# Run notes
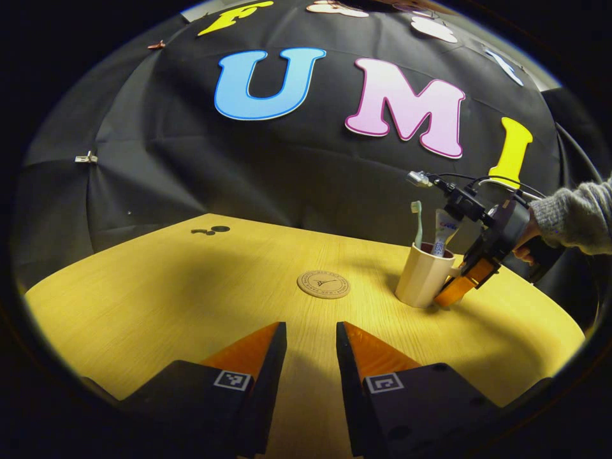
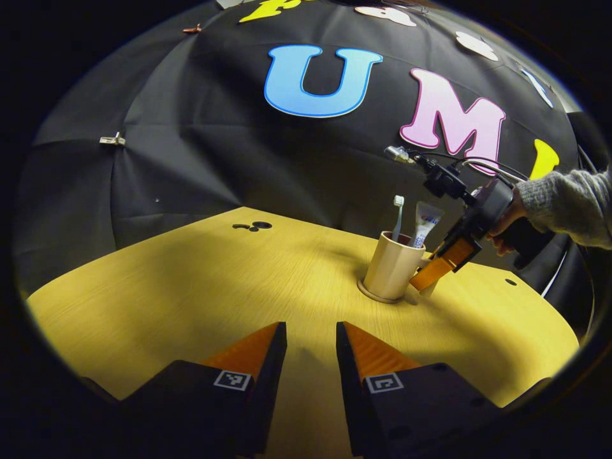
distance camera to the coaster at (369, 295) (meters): 0.305
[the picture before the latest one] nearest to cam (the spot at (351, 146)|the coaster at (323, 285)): coaster at (323, 285)
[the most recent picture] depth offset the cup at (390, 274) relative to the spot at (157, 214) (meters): -0.278
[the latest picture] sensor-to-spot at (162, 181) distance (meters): 0.537
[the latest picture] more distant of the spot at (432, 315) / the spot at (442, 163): spot at (442, 163)
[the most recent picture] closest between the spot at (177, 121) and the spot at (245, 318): spot at (245, 318)
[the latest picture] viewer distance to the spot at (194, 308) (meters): 0.207
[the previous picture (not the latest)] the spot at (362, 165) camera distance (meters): 0.510
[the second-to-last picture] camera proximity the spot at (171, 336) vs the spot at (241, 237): spot at (171, 336)
